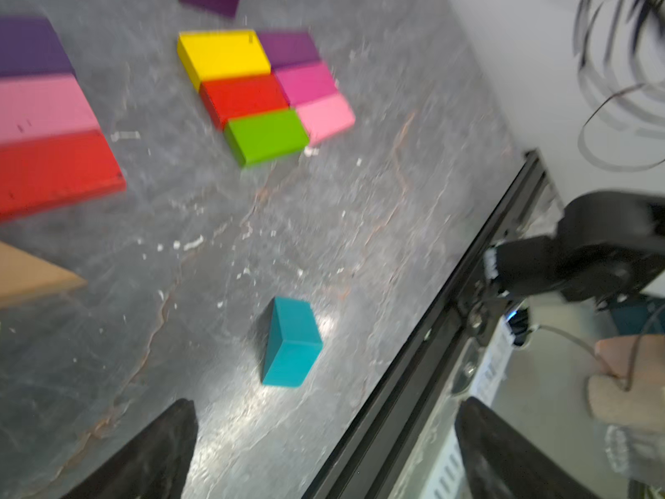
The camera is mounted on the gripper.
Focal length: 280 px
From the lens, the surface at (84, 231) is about 151 mm away.
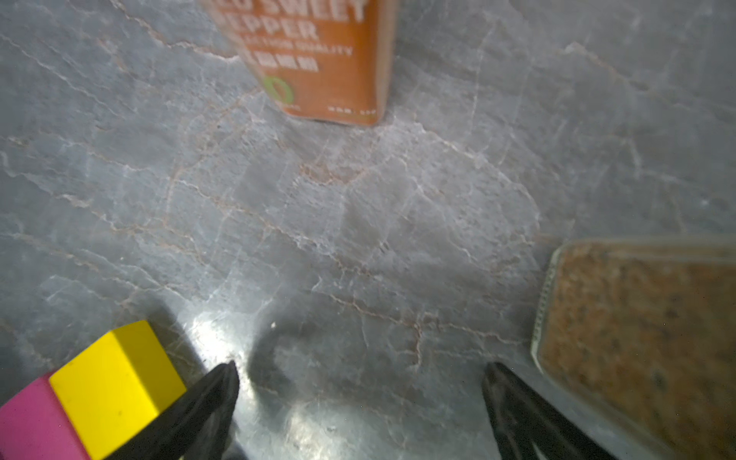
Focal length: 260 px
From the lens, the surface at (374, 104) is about 85 mm away.
